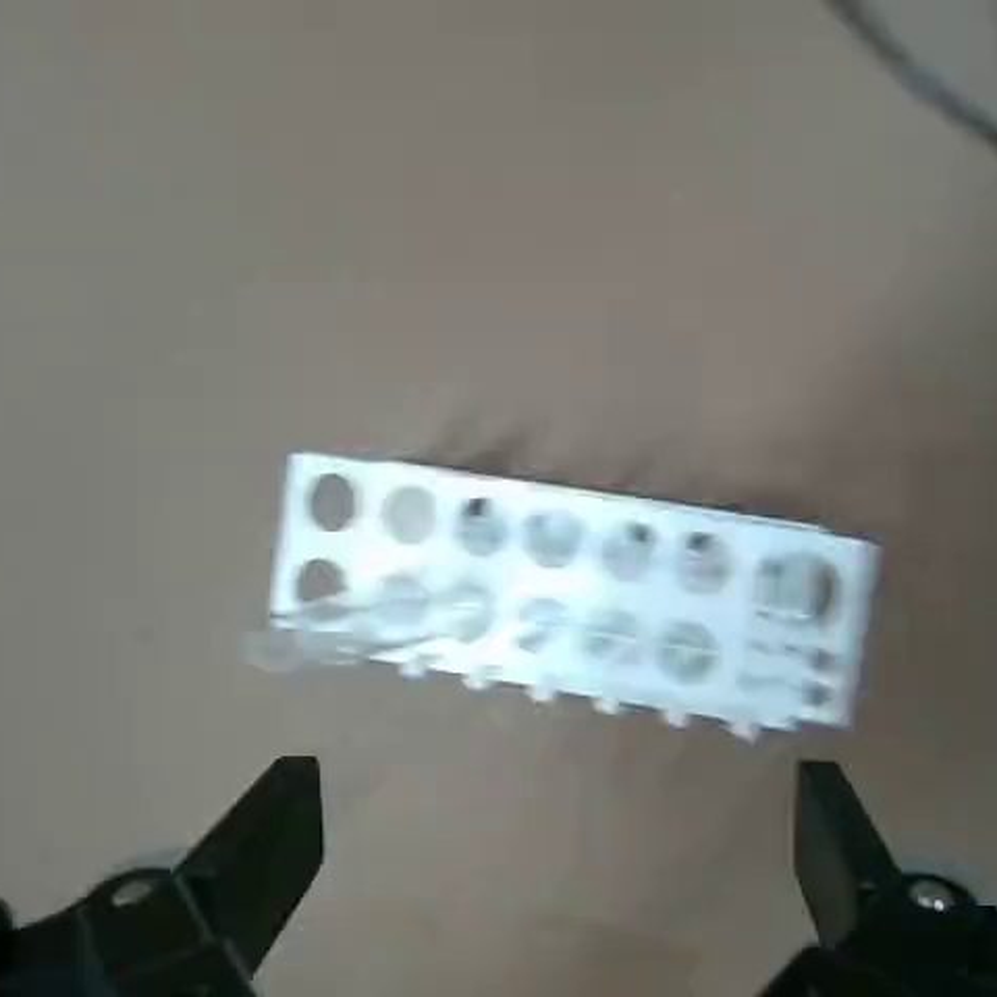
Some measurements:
Is the separation between the white test tube rack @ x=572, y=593 and the tool tip below 0.35 meters? True or false?
true
